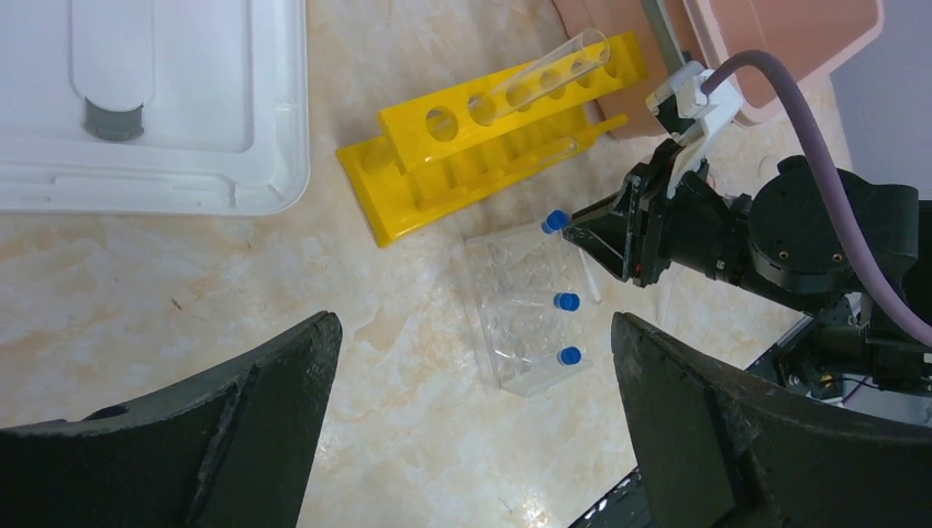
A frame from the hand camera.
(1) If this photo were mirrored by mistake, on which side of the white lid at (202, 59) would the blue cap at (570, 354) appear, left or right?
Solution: Left.
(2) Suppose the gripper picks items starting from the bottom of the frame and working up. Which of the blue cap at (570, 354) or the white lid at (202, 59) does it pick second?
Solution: The white lid.
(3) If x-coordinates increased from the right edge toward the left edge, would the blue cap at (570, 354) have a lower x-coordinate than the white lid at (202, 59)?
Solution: Yes.
